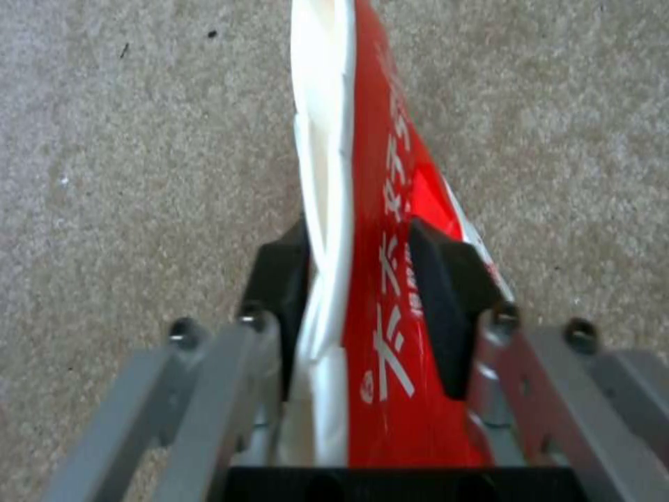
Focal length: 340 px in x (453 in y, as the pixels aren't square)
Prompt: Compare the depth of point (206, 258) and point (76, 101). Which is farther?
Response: Point (76, 101).

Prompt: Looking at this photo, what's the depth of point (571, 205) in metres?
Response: 0.148 m.

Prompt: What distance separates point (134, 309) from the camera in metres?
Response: 0.155 m.

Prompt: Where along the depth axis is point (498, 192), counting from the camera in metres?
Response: 0.154 m.

